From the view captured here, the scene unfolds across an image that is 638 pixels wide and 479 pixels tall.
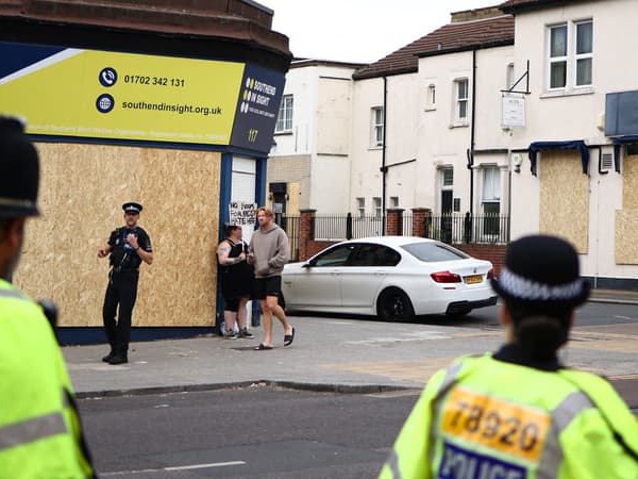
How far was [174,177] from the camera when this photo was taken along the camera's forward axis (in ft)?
56.0

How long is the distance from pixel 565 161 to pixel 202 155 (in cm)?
1826

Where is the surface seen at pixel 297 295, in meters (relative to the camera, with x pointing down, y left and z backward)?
(1.04, 0.41, -22.78)

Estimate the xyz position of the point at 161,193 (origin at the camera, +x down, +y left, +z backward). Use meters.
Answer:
(-0.64, 2.19, -16.94)

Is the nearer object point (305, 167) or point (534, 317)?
point (534, 317)

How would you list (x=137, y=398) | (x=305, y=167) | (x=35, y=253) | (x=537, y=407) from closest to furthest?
(x=537, y=407)
(x=137, y=398)
(x=35, y=253)
(x=305, y=167)

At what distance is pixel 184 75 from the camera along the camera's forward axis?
17.1 metres

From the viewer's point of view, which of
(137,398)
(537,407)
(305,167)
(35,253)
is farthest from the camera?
(305,167)

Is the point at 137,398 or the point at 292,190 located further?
the point at 292,190

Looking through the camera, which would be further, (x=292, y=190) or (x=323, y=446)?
(x=292, y=190)

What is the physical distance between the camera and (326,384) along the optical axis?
42.3 feet

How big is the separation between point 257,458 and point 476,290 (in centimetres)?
1241

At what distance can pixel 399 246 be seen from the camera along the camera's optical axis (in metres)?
21.6

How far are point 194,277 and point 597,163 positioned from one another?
17981 millimetres

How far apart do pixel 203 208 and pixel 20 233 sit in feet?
48.0

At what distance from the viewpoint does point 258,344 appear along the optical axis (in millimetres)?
16983

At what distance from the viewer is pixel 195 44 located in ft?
56.1

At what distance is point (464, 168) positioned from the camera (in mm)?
39493

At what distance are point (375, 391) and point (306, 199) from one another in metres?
34.6

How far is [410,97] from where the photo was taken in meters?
43.7

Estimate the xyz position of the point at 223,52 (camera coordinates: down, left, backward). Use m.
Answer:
(-2.65, 1.35, -17.42)

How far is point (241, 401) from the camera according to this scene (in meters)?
12.0

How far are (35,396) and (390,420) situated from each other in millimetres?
8376
